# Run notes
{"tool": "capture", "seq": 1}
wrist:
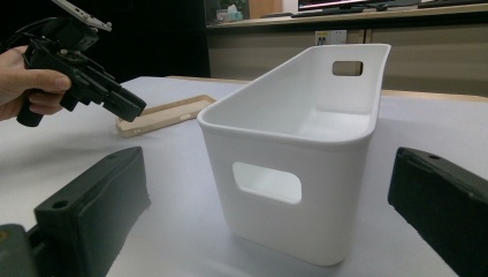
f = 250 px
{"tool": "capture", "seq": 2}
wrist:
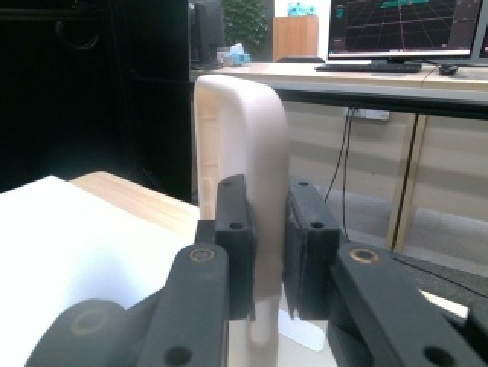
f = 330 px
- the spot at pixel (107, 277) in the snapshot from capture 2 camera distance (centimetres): 37
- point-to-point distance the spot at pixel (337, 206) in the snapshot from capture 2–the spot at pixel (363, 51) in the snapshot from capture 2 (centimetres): 73
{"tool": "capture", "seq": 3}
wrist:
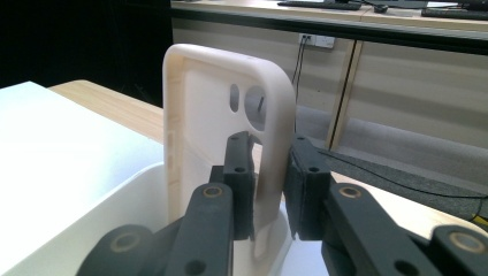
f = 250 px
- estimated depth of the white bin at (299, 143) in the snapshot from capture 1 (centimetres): 11
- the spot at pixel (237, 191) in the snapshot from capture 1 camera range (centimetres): 16
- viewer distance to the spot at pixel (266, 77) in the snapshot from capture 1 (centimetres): 23
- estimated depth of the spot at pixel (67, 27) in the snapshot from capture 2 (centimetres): 137
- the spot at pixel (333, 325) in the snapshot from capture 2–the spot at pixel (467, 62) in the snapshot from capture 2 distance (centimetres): 161
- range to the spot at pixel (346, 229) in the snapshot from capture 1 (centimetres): 14
